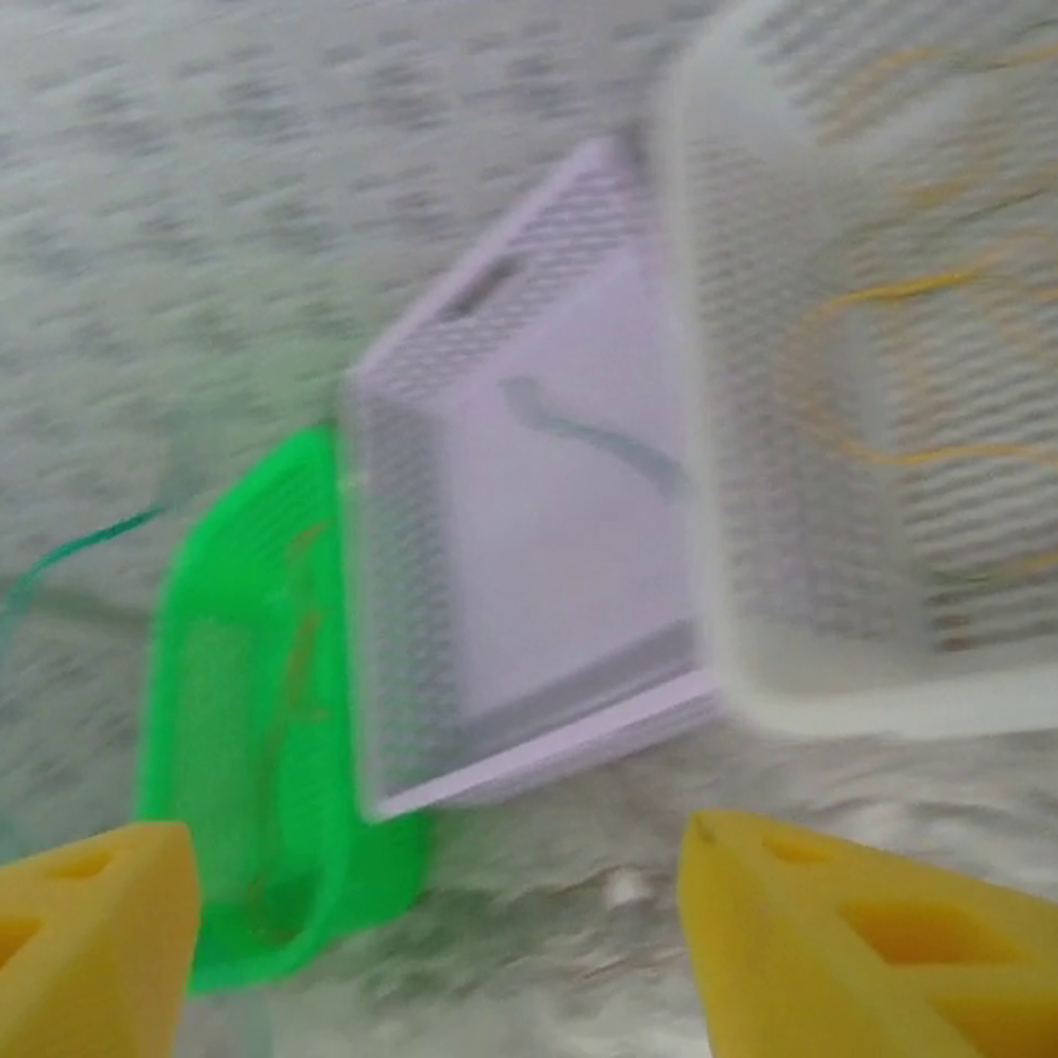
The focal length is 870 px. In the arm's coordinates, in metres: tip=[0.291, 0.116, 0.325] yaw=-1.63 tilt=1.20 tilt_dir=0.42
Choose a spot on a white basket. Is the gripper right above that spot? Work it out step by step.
White basket: at (877, 597)
Where the gripper would land: right of the picture
Offset right in the picture ≈ -0.055 m
Offset up in the picture ≈ 0.140 m
Picture right, in the arm's axes = (cos(yaw), sin(yaw)) = (cos(-1.63), sin(-1.63)) = (-0.059, -0.998)
Picture up, in the arm's axes = (-sin(yaw), cos(yaw)) = (0.998, -0.059)
Move = offset right * picture right + offset up * picture up = -0.055 * (-0.059, -0.998) + 0.140 * (0.998, -0.059) = (0.143, 0.047) m
Goal = tip + move = (0.291, 0.116) + (0.143, 0.047) = (0.434, 0.163) m
Distance to move = sqrt(0.143^2 + 0.047^2) = 0.151 m
Lined up (within 0.02 m)? 0.151 >= 0.02, so no
